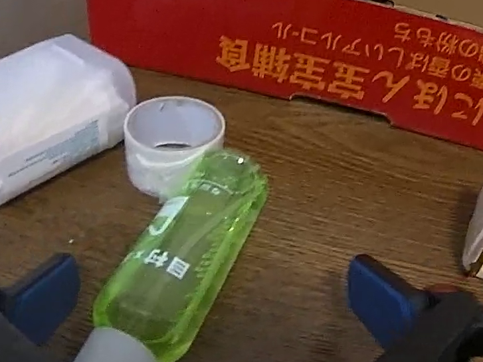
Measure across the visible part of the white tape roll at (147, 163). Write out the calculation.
True size ≈ 4.9 cm
Edge pixels: (128, 175), (203, 101)
Size in the image = √((203 − 128)² + (175 − 101)²) = 105 px
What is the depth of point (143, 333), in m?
0.134
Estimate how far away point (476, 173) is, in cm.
24.1
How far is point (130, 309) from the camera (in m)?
0.137
